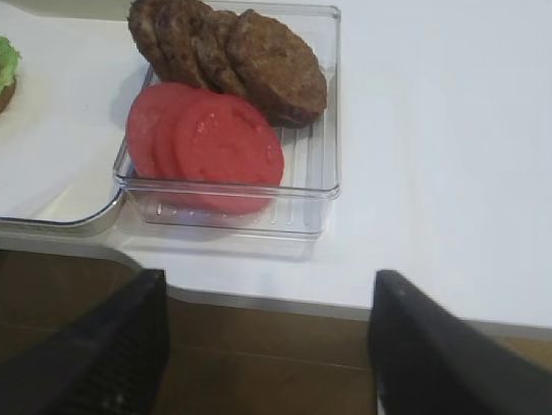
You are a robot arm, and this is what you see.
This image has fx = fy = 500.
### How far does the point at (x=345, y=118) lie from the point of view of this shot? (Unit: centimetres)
The point at (x=345, y=118) sits about 38.3 centimetres away.

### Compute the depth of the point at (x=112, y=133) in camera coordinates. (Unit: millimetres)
Roughly 369 millimetres.

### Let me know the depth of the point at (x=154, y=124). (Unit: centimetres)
I'd say 30.0 centimetres.

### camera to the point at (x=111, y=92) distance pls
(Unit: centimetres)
It's 39.6 centimetres away.

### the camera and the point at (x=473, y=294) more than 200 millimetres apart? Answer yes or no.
yes

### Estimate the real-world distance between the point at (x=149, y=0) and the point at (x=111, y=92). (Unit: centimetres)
The distance is about 8.6 centimetres.

